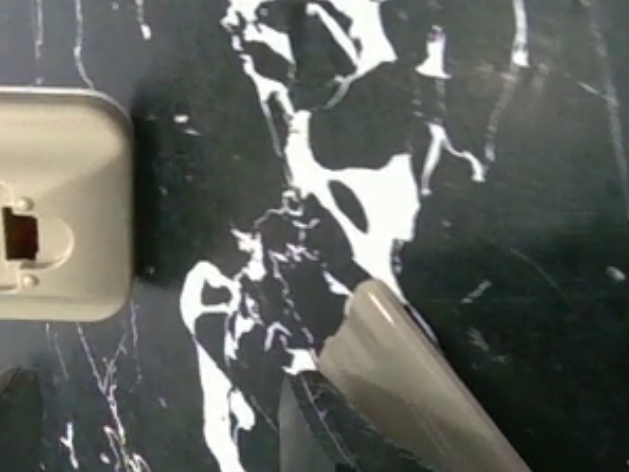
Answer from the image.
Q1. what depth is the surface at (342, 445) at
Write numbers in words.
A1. One hundred six millimetres.

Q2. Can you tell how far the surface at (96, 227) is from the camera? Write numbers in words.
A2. One hundred seventy-nine millimetres.

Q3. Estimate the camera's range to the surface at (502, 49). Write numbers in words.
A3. One hundred nineteen millimetres.

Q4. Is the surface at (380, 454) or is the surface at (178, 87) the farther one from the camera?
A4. The surface at (178, 87).

